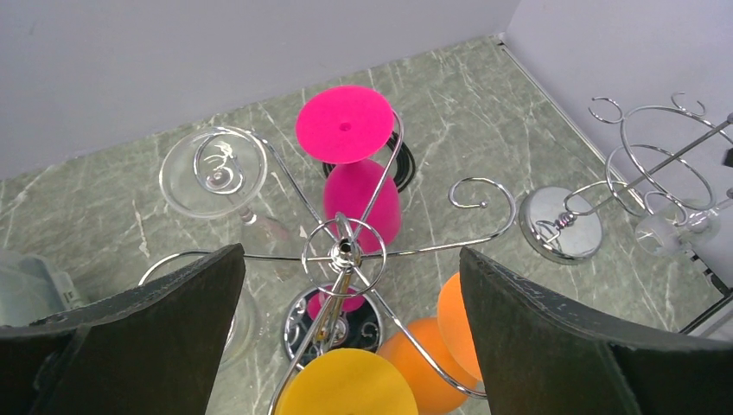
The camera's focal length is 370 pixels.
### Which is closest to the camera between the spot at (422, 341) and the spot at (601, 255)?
The spot at (422, 341)

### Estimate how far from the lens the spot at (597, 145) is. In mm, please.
Approximately 801 mm

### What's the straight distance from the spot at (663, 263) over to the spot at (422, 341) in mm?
Approximately 598 mm

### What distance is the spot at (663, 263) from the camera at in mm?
Approximately 658 mm

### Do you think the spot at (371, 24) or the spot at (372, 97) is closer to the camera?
The spot at (372, 97)

